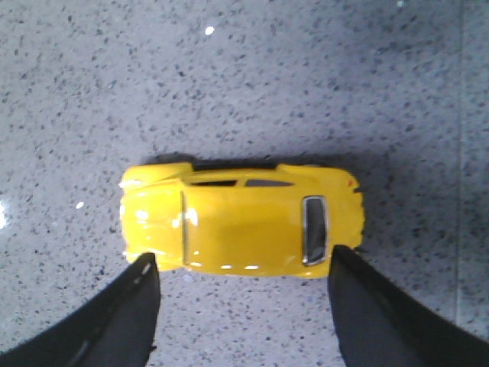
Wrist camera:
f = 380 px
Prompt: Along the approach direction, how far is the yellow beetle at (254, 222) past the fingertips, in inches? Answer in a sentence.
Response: In the pointing direction, the distance still to close between the jaws and the yellow beetle at (254, 222) is 0.9 in.

